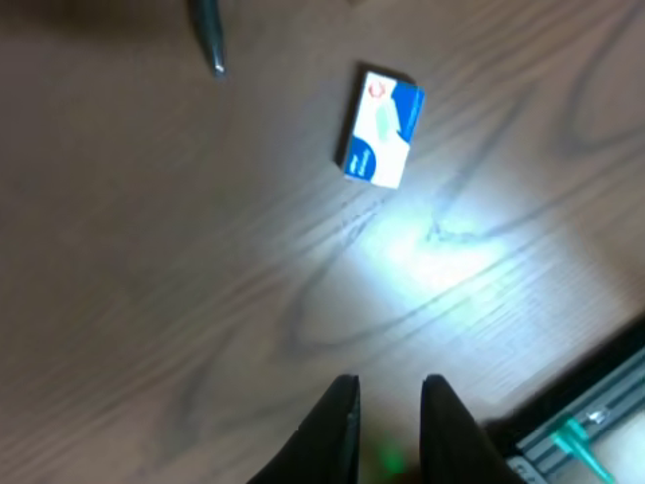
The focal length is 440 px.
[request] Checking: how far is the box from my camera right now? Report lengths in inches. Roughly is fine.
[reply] 8
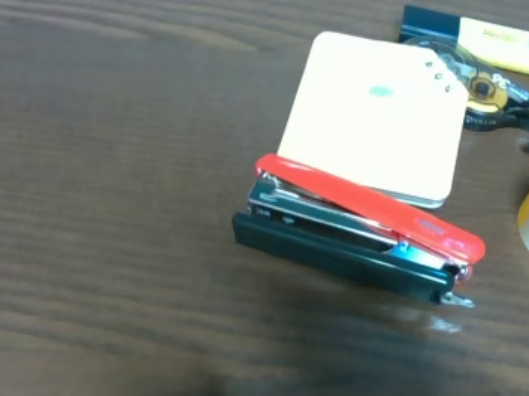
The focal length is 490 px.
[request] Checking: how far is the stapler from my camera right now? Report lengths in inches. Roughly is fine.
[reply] 8
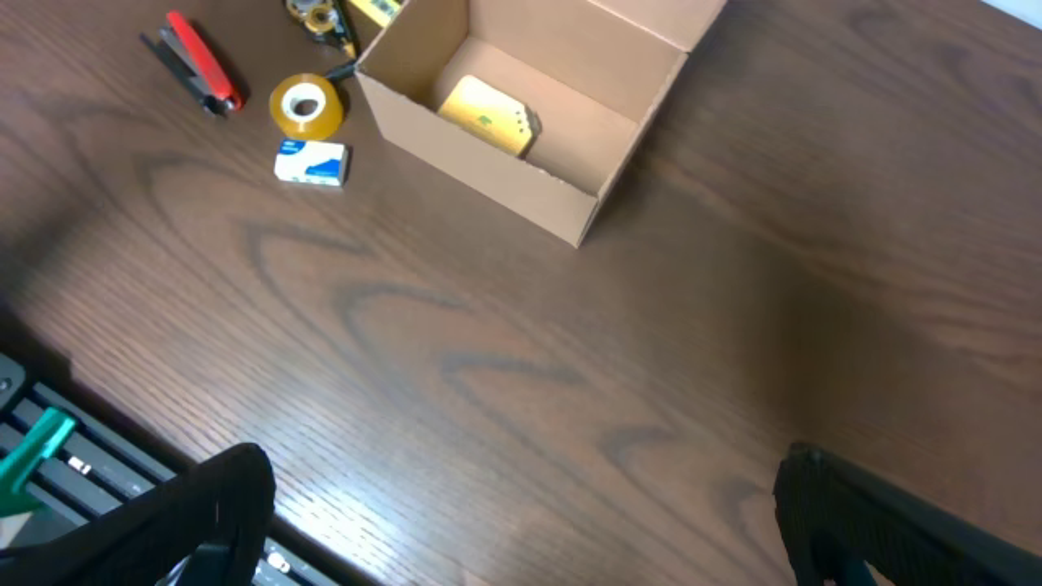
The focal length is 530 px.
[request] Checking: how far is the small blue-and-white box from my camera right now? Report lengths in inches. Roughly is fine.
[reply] 17
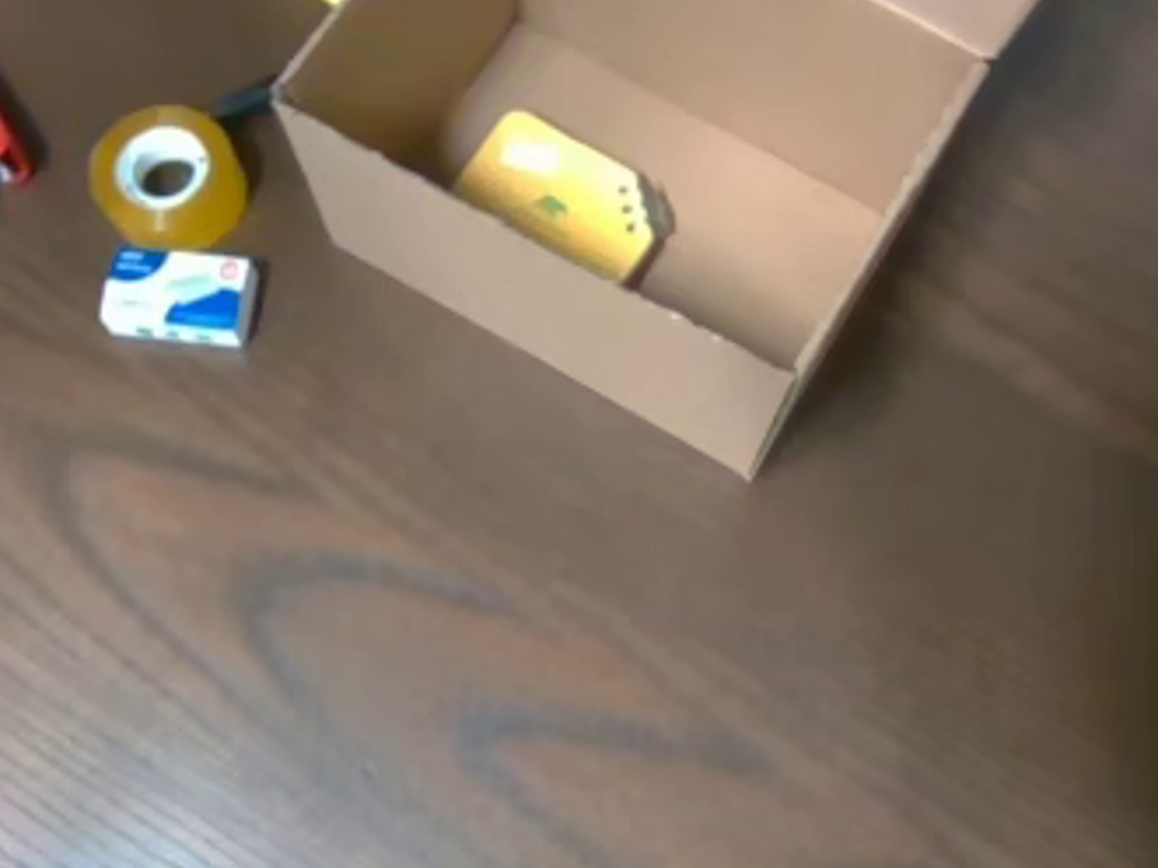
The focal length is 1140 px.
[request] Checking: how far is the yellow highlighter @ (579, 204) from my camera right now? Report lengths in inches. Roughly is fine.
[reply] 17
